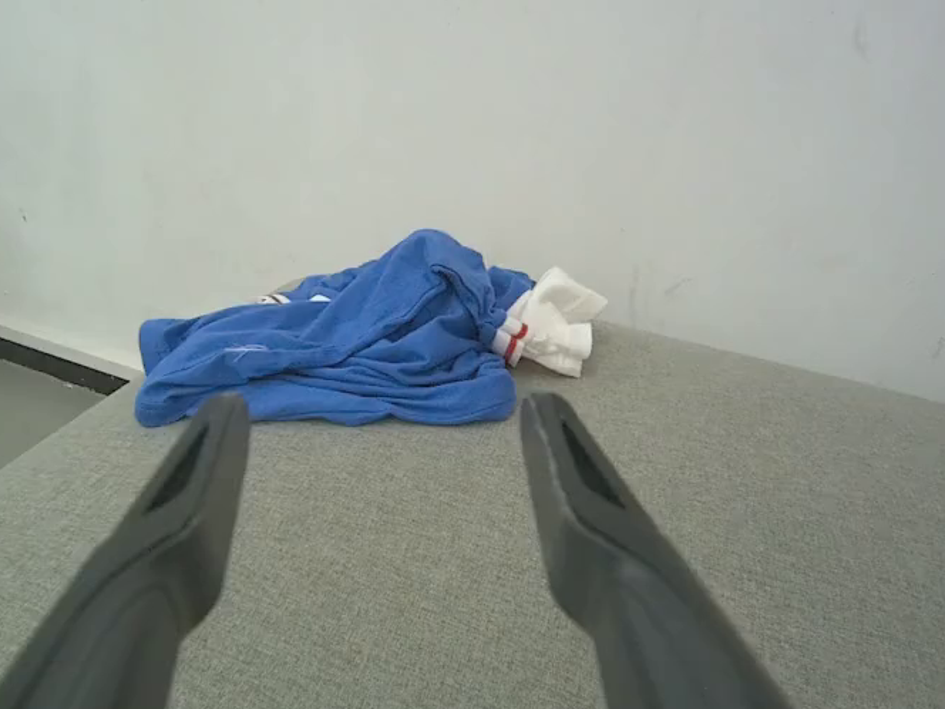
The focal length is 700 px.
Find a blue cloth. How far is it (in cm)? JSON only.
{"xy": [366, 356], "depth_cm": 41.9}
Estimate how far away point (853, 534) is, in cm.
33.1
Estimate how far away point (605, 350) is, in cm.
50.5
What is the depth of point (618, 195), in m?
0.67
